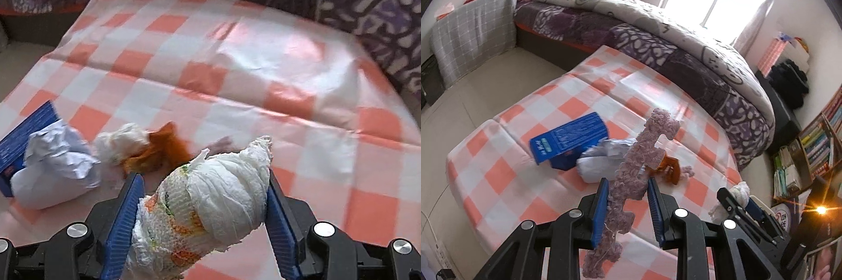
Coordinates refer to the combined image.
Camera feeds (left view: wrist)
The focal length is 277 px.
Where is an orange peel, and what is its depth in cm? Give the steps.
Position in the image: (162, 151)
Edge pixels: (124, 172), (182, 140)
Size in pixels = √((182 - 124)² + (172 - 140)²) = 66 px
True size ≈ 6.4 cm
Distance = focal length × true size / size in pixels = 277 × 6.4 / 66 = 26.9 cm
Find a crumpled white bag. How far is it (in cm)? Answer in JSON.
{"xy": [55, 171], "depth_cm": 22.2}
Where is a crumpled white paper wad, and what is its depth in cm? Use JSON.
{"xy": [210, 194], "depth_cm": 9.8}
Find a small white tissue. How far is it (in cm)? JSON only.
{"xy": [119, 142], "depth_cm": 26.8}
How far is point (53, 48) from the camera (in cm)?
101.2
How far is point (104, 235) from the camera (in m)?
0.077
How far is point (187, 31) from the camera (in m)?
0.424
